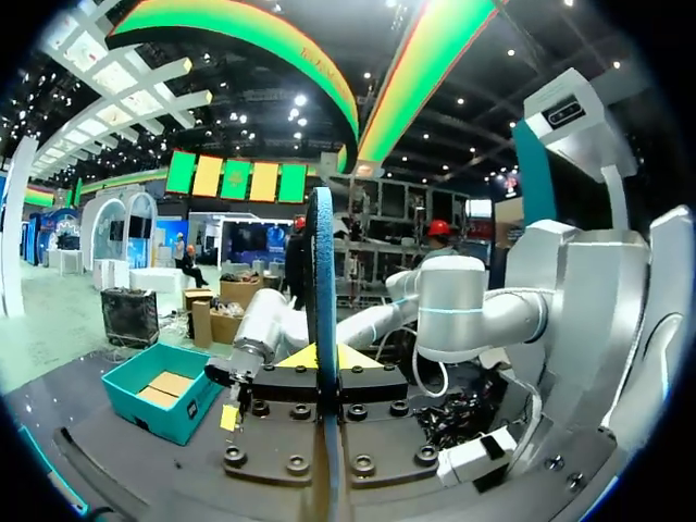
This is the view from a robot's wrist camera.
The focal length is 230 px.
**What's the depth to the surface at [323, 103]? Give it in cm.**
About 423.9 centimetres

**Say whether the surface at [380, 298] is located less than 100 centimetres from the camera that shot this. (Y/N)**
N

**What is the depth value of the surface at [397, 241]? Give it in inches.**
About 103.2 inches

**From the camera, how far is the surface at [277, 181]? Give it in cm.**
About 672.1 centimetres

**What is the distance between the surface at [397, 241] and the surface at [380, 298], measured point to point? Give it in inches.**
About 26.9 inches

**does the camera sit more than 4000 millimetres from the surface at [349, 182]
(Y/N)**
N

